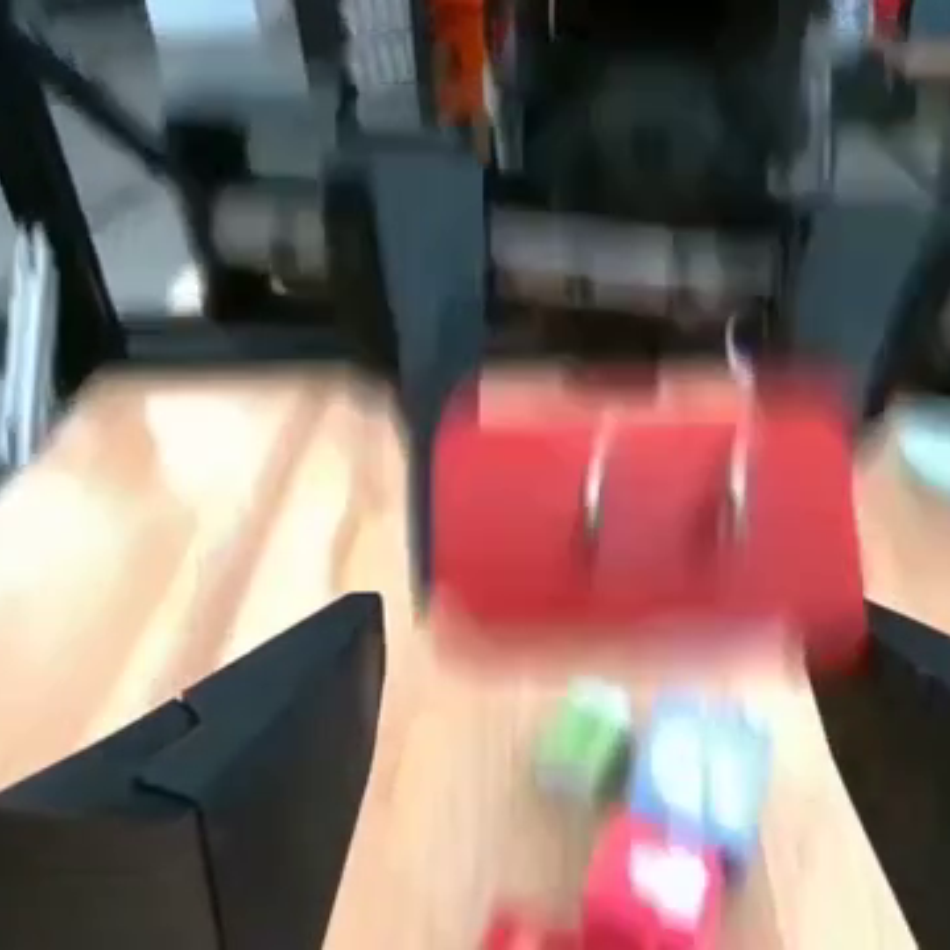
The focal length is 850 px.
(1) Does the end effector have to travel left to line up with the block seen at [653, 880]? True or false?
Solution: False.
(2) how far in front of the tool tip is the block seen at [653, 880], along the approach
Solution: Approximately 10.1cm.
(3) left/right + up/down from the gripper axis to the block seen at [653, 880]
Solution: 3.3cm to the right / 14.9cm down.
